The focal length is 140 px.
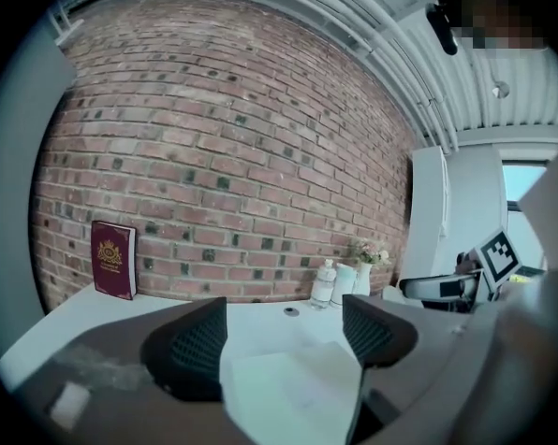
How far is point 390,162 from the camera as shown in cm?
79.7

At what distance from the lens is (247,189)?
1.475 feet

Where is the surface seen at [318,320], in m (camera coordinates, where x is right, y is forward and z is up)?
(0.137, 0.421, -0.341)

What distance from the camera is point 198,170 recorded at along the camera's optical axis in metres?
0.386

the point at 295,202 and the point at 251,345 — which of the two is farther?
the point at 295,202

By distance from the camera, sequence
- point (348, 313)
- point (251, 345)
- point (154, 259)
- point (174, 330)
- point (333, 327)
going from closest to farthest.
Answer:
point (174, 330) < point (348, 313) < point (251, 345) < point (154, 259) < point (333, 327)

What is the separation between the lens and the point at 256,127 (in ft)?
1.443

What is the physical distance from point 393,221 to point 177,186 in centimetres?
123.2

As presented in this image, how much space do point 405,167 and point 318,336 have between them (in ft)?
4.537

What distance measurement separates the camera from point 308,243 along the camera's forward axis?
0.562 meters

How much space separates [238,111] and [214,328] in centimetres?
57.5

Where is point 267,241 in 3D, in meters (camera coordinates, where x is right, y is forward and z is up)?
(-0.041, 0.492, -0.068)

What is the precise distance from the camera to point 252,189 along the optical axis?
455 millimetres

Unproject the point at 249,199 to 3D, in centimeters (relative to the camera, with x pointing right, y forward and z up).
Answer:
(-9.7, 45.6, 7.6)

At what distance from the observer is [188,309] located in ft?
0.202

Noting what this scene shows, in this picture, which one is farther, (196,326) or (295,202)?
(295,202)

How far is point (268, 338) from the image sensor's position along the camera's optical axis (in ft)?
1.040

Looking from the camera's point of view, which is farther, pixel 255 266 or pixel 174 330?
pixel 255 266

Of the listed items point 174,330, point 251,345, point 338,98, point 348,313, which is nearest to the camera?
point 174,330

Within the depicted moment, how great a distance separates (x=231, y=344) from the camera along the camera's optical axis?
275mm

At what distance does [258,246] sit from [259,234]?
0.043 metres

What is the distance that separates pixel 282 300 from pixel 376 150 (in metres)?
0.993

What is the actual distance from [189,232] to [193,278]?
5.93 inches
